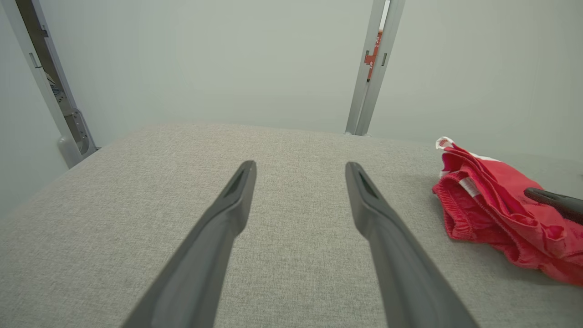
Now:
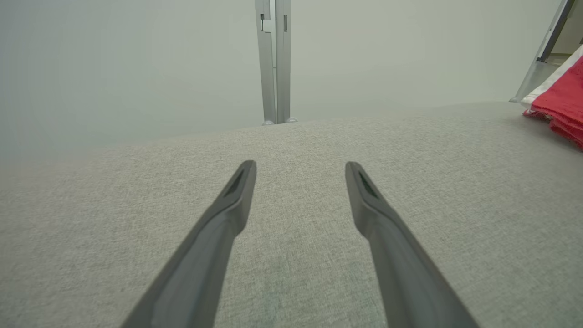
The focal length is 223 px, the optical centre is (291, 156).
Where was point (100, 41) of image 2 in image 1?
[249, 52]
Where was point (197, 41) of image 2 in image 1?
[314, 62]
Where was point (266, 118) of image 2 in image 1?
[347, 130]
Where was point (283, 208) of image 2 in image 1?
[378, 184]
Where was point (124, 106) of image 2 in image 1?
[248, 99]
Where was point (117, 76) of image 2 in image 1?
[251, 78]
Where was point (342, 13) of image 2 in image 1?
[434, 57]
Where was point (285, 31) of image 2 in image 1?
[382, 65]
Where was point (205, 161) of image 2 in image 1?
[326, 149]
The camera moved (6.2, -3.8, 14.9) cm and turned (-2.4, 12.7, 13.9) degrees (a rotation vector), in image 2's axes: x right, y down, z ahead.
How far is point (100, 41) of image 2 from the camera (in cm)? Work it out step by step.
Match in image 1: (249, 52)
Lens distortion: too large to triangulate
Depth by eye ≈ 44.6 cm
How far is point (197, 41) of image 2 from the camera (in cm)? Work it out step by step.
Match in image 1: (314, 62)
Lens distortion: small
Corrected for the turn = (314, 62) rotated by (2.4, -12.7, -13.9) degrees = (240, 53)
Disparity in x = 240 - 197 = 43 px
Pixels from centre = 240 - 291 = -51 px
Depth = (focal length × move right - pixels from centre × move ahead) / disparity = (223 × 6.2 - (-51) × 14.9) / 43 = (1382.6 - (-759.9)) / 43 = 2142.5 / 43 = 49.8 cm
